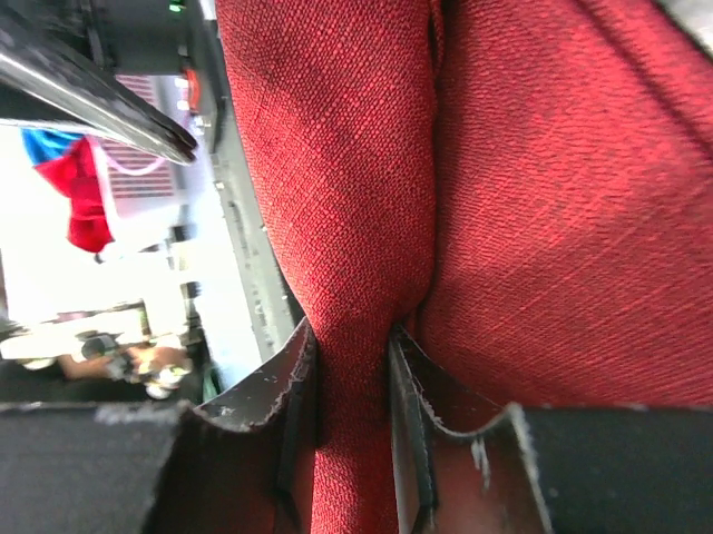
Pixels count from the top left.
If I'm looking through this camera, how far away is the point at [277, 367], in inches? 3.9 inches, roughly.
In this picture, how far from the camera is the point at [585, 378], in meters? Around 0.091 meters.
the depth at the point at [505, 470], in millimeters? Its depth is about 40 millimeters.
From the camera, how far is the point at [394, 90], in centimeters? Close to 10.1 centimeters.
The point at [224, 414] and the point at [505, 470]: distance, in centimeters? I'd say 4.7 centimeters.
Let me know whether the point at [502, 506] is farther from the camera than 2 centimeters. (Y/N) Y
